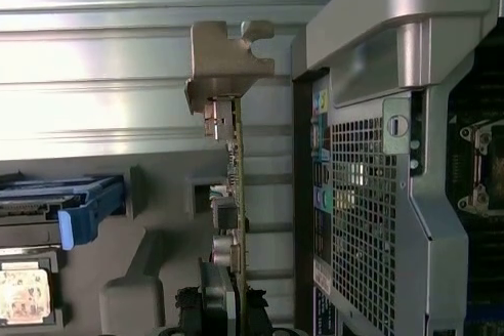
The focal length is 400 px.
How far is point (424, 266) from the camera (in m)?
0.17
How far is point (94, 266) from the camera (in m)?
0.33
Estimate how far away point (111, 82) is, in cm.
31.9
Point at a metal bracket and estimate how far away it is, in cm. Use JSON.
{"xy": [225, 65], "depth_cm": 12.6}
